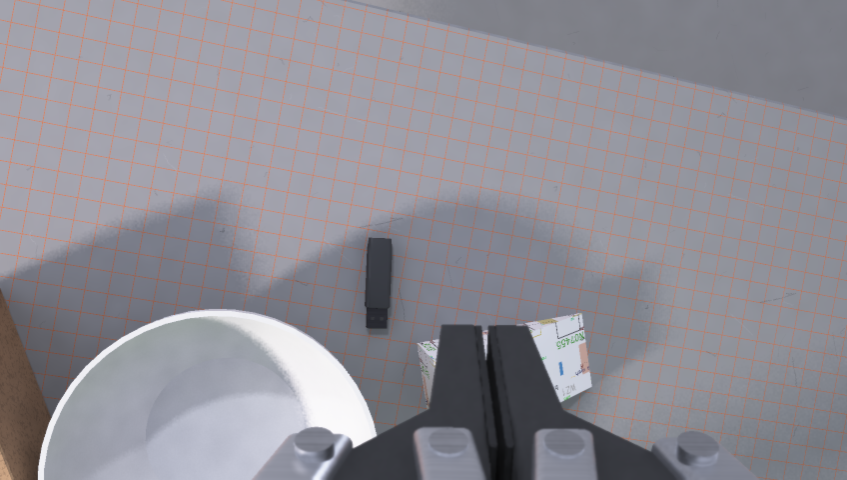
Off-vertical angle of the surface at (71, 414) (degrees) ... 12 deg
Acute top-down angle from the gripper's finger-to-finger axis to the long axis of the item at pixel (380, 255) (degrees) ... 88 deg
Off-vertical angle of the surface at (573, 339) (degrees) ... 56 deg
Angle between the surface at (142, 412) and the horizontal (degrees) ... 46 deg
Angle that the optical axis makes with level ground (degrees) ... 80 deg
